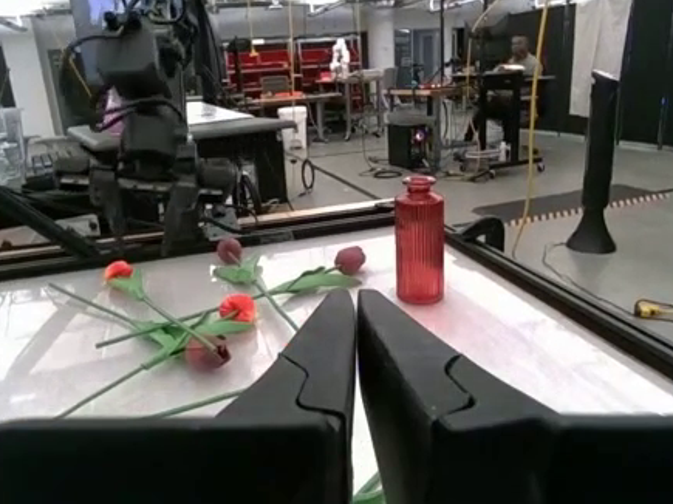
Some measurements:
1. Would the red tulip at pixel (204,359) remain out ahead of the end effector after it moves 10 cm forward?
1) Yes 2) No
1) Yes
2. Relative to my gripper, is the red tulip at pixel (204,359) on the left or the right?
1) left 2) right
1) left
